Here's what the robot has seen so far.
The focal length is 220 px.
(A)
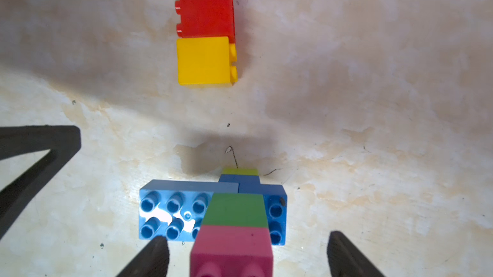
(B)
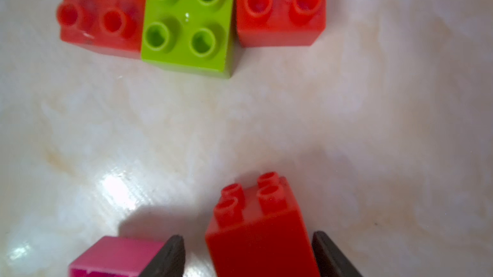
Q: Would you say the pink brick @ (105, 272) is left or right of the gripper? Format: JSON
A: {"answer": "left"}
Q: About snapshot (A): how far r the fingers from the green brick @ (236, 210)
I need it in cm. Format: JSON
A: {"answer_cm": 2.2}
